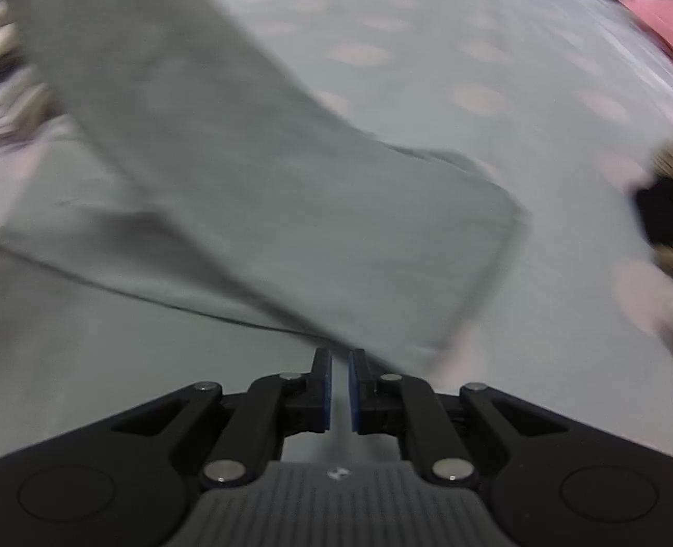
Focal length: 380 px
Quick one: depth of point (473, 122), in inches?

~13.7 in

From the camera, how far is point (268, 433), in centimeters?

~7.0 cm

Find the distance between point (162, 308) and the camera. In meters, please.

~0.231 m

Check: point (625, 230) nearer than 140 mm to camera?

no

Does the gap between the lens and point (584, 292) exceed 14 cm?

yes

